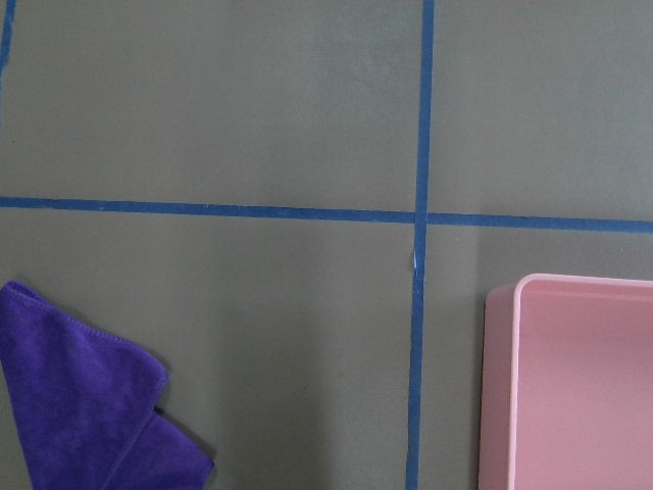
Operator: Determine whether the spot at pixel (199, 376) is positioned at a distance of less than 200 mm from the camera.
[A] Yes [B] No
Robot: B
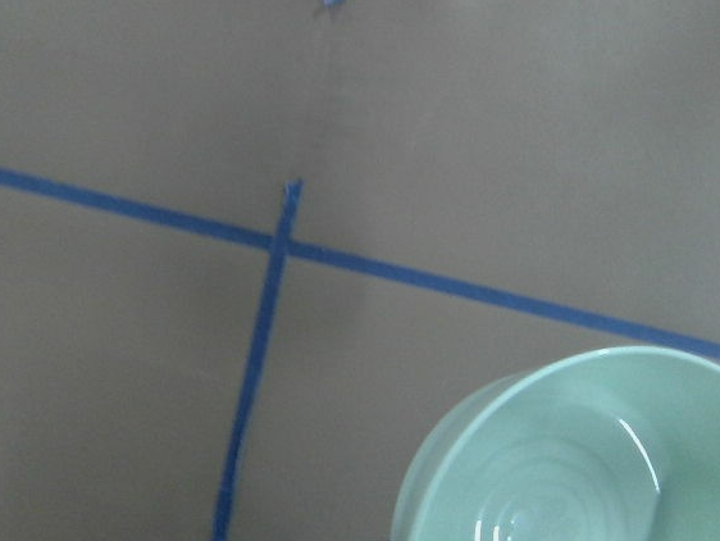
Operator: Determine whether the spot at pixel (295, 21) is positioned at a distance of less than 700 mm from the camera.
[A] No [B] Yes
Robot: B
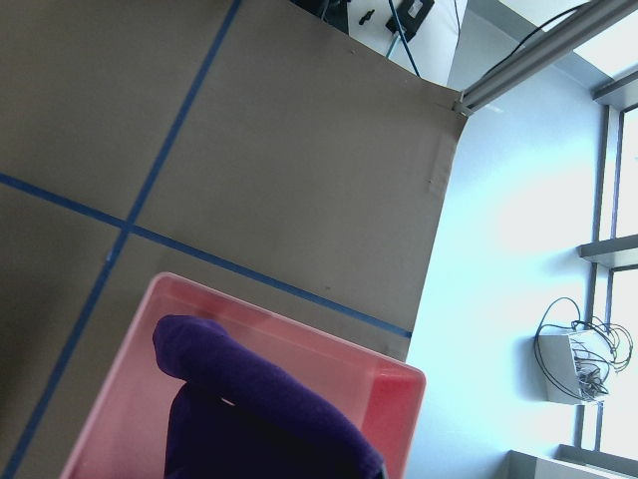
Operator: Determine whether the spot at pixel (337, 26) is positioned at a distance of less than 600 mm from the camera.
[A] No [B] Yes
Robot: A
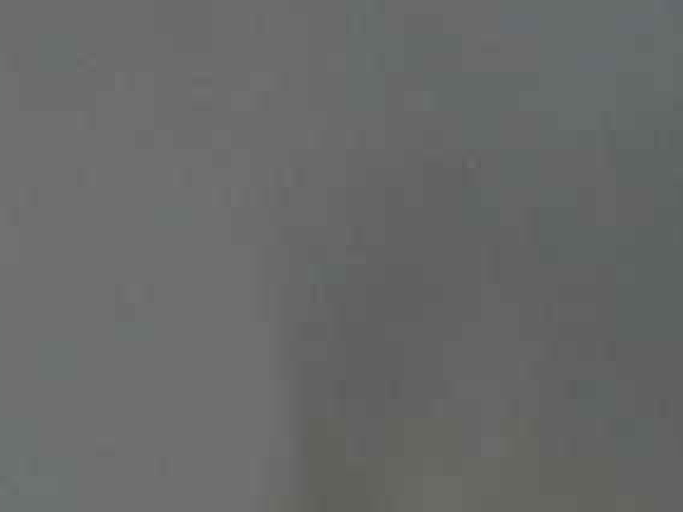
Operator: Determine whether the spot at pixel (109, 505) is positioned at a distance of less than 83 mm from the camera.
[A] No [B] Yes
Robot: A
